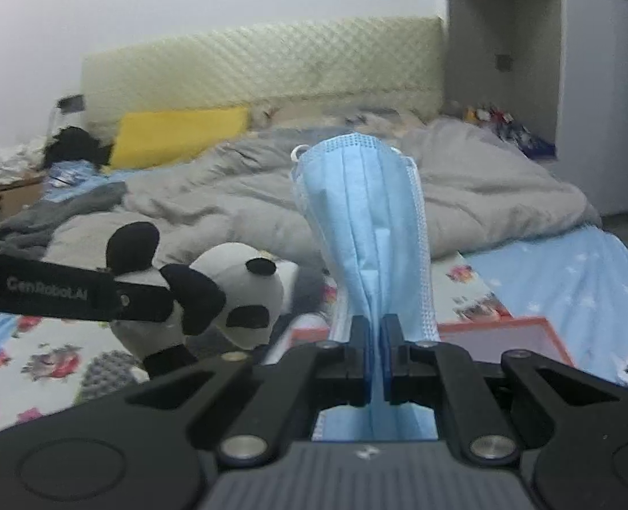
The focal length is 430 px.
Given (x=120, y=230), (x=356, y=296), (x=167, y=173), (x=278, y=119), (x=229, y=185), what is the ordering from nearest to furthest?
(x=356, y=296), (x=120, y=230), (x=229, y=185), (x=167, y=173), (x=278, y=119)

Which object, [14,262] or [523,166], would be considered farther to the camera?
[523,166]

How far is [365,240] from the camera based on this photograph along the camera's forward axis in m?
0.17

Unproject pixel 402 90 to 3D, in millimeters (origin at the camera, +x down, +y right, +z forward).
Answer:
(-805, 424, 1935)

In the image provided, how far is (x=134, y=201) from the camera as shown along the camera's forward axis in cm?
107.8

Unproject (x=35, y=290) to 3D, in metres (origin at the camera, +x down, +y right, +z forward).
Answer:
(0.014, -0.099, 0.126)

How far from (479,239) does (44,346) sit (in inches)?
34.68

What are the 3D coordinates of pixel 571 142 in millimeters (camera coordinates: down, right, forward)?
(-527, 1220, 1702)

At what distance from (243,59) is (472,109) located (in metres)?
1.18

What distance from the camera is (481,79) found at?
1964 mm

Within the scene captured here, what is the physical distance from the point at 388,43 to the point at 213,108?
90.0 centimetres

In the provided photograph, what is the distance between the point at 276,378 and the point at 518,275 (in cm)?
76.6

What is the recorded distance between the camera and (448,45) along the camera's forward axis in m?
1.88

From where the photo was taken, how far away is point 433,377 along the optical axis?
0.301ft

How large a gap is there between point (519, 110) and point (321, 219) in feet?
7.22

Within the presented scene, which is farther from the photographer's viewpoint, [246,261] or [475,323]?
[475,323]

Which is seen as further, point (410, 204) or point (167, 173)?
point (167, 173)

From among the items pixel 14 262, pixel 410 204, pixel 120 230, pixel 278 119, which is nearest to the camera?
pixel 14 262

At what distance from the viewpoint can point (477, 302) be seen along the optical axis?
0.69 metres

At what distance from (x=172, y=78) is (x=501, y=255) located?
1.72 metres

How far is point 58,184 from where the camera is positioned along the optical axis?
1593 mm

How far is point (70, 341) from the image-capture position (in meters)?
0.67

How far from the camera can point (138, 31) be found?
70.41 inches
